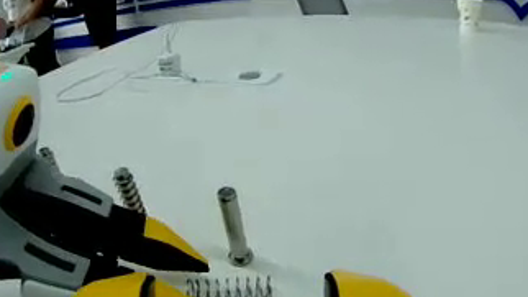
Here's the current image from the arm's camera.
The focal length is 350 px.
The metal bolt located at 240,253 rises 56 millimetres from the work surface.
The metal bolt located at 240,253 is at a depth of 211 millimetres.
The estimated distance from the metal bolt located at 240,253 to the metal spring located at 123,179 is 97 millimetres.
